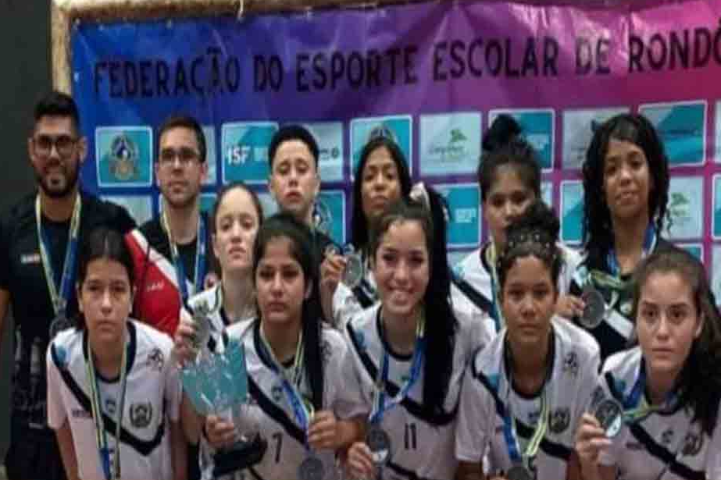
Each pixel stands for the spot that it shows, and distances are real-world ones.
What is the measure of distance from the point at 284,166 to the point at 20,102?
2418 millimetres

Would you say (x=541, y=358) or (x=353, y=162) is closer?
(x=541, y=358)

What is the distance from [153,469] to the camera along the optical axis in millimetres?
4365

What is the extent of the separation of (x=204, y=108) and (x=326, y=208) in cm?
73

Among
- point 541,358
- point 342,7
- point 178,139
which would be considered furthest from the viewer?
point 342,7

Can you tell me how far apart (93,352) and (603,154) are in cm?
176

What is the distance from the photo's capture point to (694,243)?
5572mm

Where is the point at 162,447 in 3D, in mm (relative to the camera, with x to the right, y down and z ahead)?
(-620, 650, 4389)

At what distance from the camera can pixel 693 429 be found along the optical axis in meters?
3.93

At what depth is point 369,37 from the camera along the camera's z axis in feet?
19.5

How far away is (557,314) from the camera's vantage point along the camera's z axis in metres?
4.33

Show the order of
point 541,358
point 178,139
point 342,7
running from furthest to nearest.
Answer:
1. point 342,7
2. point 178,139
3. point 541,358

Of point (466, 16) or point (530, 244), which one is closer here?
point (530, 244)

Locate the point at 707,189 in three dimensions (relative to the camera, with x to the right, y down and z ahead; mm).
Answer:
(1361, -199, 5514)

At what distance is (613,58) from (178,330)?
2210 mm

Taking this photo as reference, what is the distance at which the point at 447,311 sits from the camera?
431cm

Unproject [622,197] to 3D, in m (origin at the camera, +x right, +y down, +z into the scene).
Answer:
(0.83, -0.13, 4.48)

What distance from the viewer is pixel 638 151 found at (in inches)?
179

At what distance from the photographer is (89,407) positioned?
4373 millimetres

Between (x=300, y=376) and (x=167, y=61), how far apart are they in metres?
2.47

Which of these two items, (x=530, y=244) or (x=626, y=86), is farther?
(x=626, y=86)

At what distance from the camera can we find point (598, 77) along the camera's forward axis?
5627 millimetres

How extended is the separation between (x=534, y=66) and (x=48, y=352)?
2.32m
